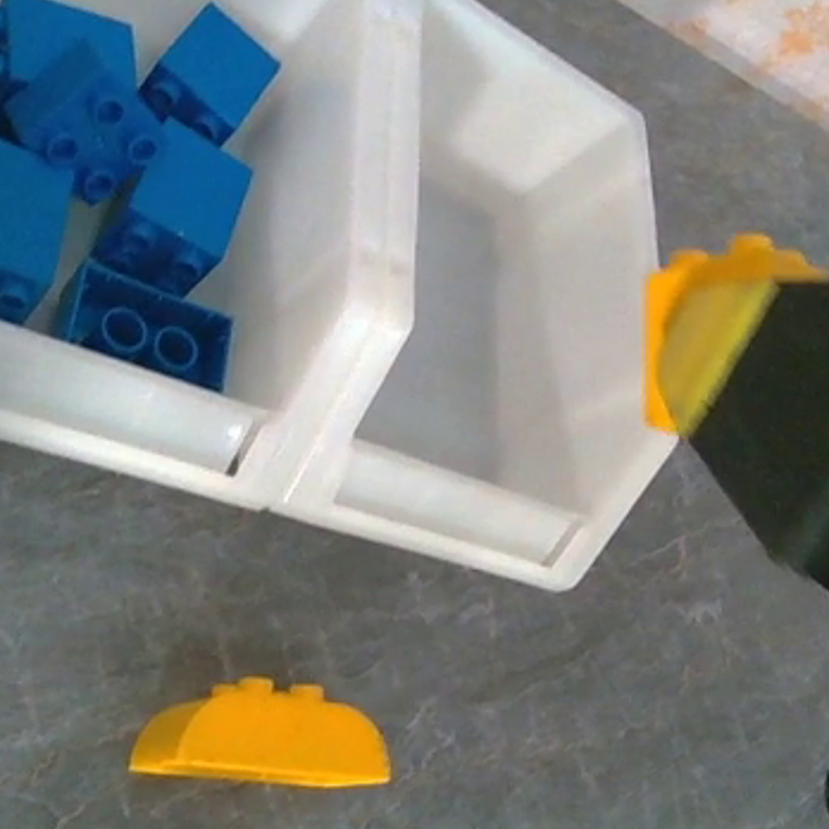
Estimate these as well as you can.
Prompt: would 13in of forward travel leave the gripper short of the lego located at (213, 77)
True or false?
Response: false

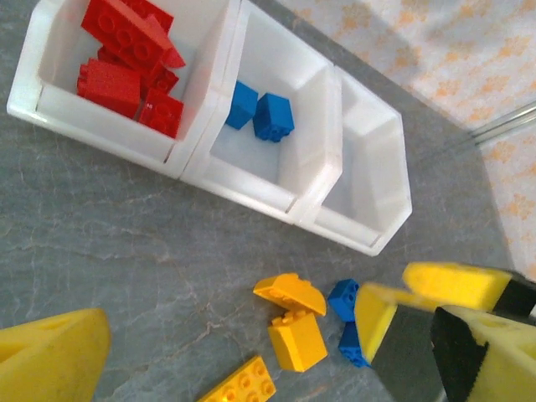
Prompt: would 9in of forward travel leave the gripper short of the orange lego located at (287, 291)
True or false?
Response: false

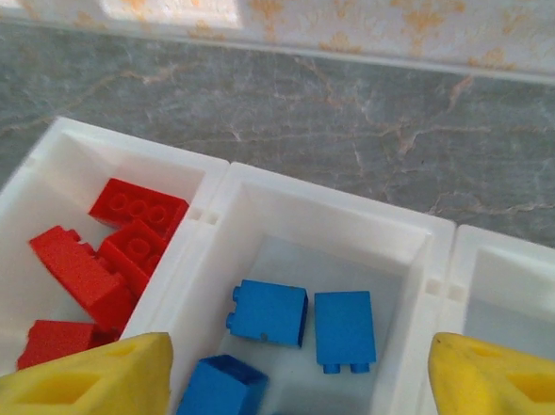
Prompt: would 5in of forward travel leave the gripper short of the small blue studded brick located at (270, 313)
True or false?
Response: false

